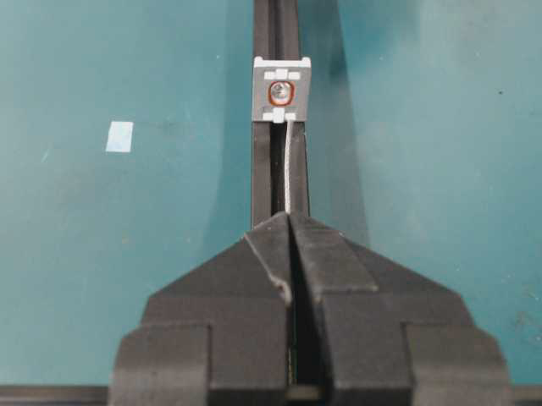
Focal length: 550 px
Question: If I'm looking through this camera, how far away is the spot at pixel [257, 309]? Roughly is fine. Write numbers in words.
Answer: seventy-eight millimetres

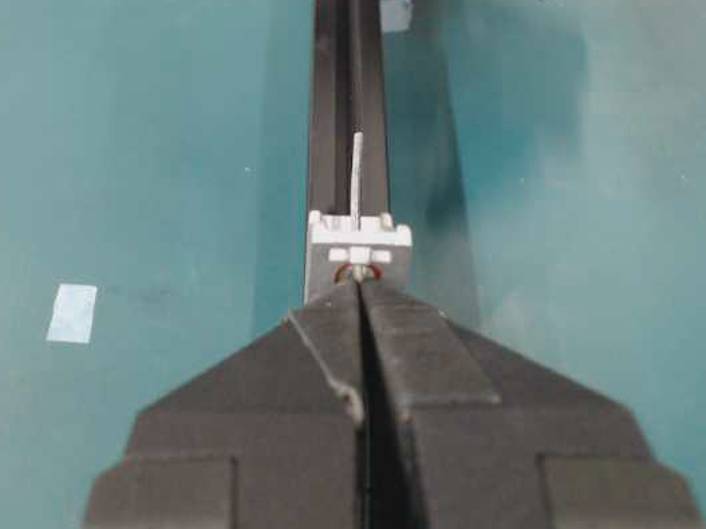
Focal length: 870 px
Question: If I'm looking through this camera, how far away is the black rail at [346, 63]? Roughly is fine. Write numbers in words.
Answer: two hundred forty-two millimetres

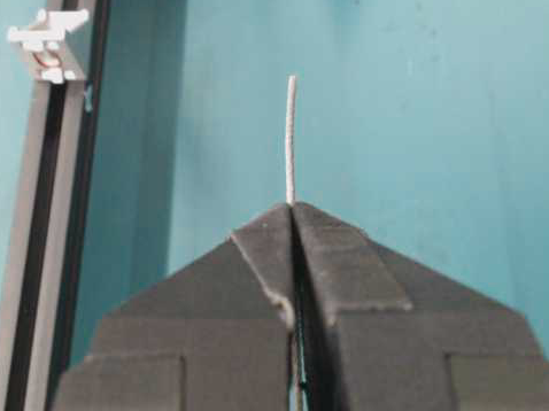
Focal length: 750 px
Question: If I'm looking through this camera, how far away is the small silvery metal fitting at [53, 43]? Roughly is fine. Write numbers in words.
Answer: two hundred fifty millimetres

